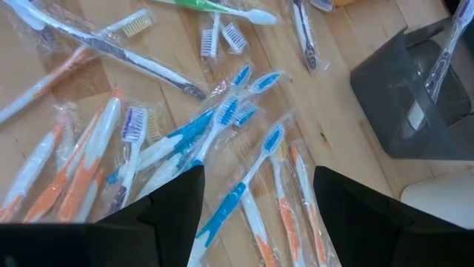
Current distance from fingertips to the blue handle @ (229, 204)?
Answer: The blue handle @ (229, 204) is 11.1 cm away.
Is the blue toothbrush @ (270, 144) left or right of the robot hand?
Answer: I'd say right.
What's the approach-axis offset to the blue toothbrush @ (270, 144) from the fingertips?
Answer: Around 11.1 cm to go.
